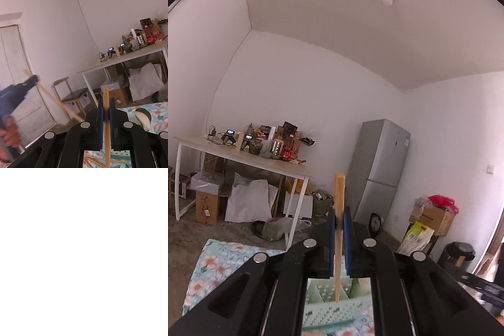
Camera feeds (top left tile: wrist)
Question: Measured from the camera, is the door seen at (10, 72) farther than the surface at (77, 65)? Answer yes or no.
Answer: no

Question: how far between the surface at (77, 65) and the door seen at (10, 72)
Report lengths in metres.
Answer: around 1.267 metres

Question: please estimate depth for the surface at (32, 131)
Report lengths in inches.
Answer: around 66.8 inches

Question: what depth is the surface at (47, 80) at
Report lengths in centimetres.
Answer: around 185.7 centimetres

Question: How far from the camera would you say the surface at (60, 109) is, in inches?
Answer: around 73.1 inches

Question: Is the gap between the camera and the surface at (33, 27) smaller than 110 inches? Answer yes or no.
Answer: yes

